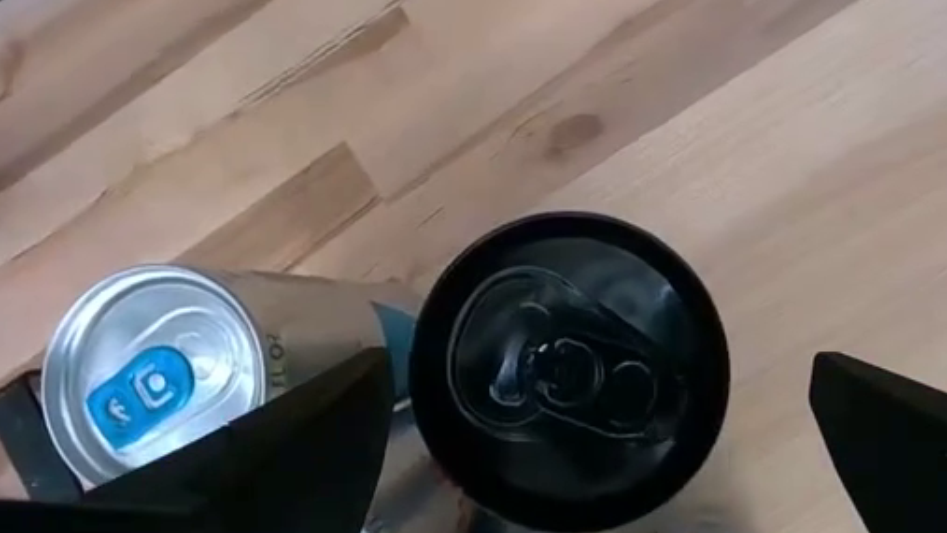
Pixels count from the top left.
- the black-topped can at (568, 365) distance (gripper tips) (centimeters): 1.1
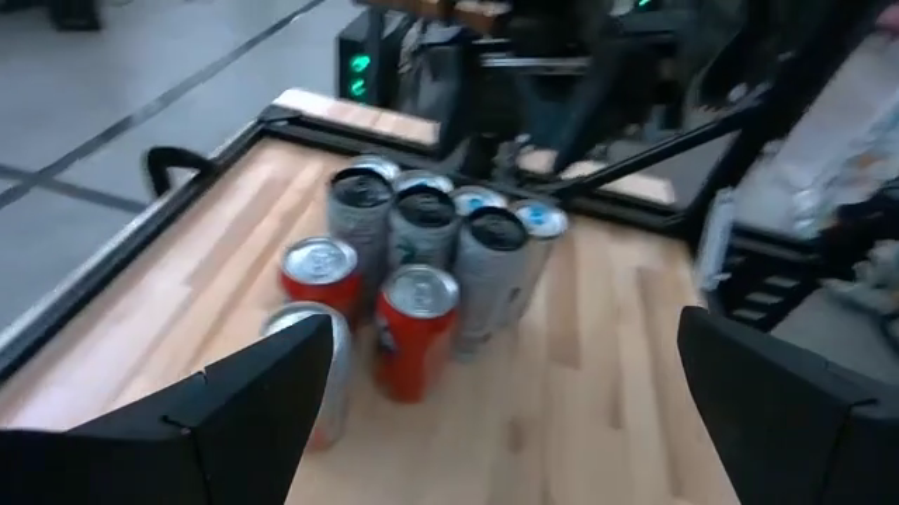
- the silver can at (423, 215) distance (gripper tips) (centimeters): 27.1
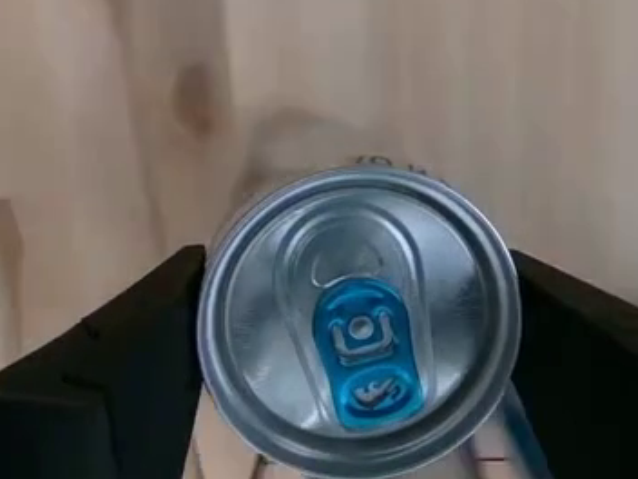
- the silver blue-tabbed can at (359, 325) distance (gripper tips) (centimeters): 1.9
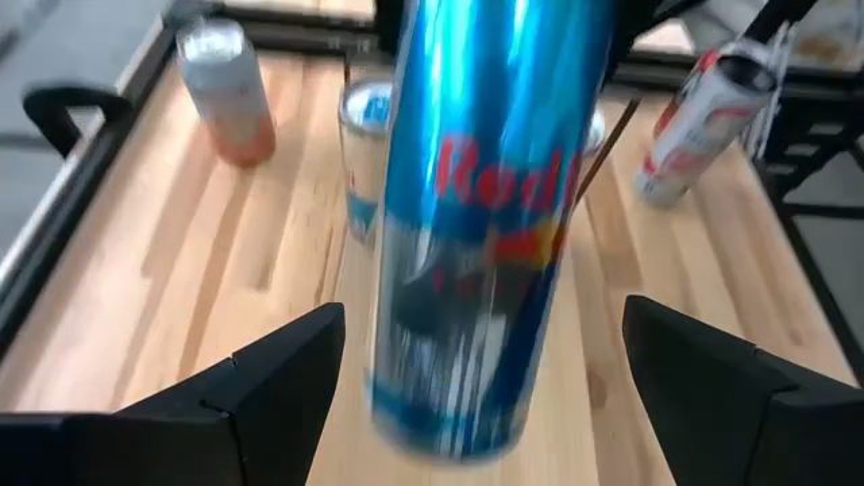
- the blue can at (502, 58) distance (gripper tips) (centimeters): 6.1
